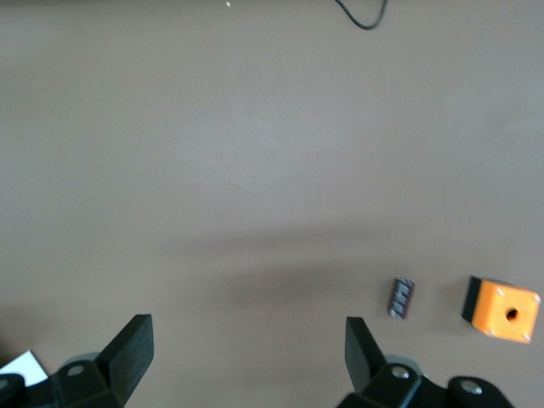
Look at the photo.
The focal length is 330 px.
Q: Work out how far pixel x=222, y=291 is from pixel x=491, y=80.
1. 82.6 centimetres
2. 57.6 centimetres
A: 2
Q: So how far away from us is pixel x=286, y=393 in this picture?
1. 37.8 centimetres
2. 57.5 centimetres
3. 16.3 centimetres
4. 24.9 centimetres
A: 2
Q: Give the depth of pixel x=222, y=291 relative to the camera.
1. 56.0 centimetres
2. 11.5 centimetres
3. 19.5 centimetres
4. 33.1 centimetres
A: 1
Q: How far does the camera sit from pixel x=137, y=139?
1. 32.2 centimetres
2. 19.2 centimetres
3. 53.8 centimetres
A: 3
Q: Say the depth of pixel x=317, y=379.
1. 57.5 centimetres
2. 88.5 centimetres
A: 1
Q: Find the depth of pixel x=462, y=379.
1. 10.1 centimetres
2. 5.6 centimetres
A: 1
